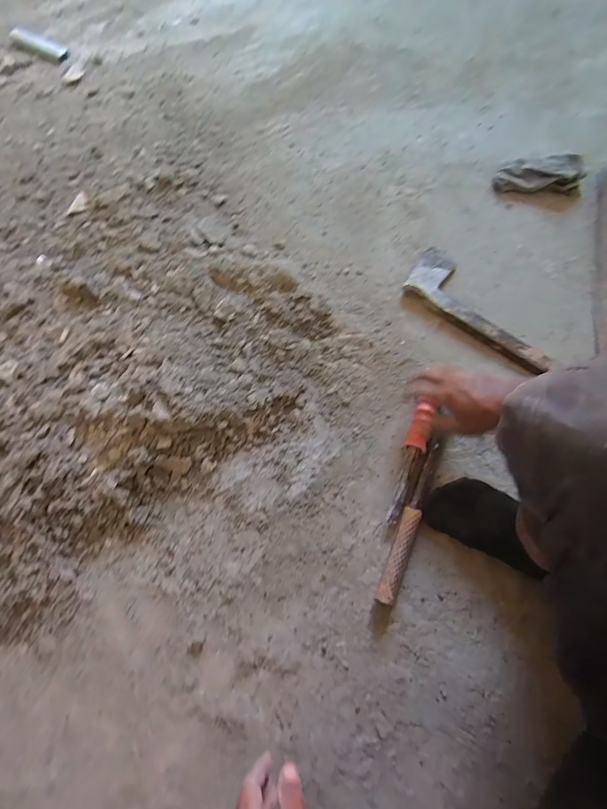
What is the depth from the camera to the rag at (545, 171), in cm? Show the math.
Opposite edges: (494, 175), (586, 173)
True span across the view: about 17.7 cm
Span in the image = sqrt((586 - 494)^2 + (175 - 173)^2) = 92 px
Focal length: about 390 px
Distance from the camera = focal length * true span / span in the image = 390 * 17.7 / 92 = 75.0 cm
